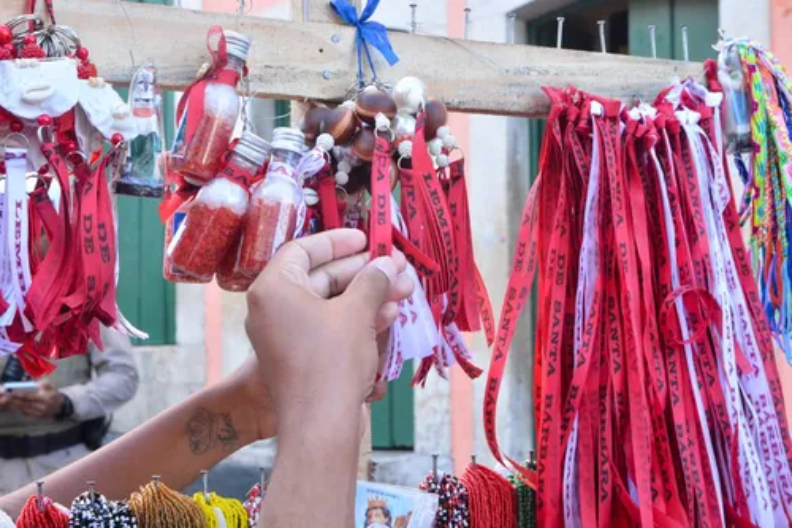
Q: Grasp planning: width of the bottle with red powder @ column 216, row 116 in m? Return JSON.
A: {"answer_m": 0.04}
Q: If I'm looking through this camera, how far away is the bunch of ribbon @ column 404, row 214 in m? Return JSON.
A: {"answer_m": 1.50}
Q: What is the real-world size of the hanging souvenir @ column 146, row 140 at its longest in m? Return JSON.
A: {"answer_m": 0.11}
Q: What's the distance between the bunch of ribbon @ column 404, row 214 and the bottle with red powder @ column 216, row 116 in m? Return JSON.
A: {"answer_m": 0.21}
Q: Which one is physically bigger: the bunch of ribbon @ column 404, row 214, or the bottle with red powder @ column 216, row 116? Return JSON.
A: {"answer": "bunch of ribbon"}
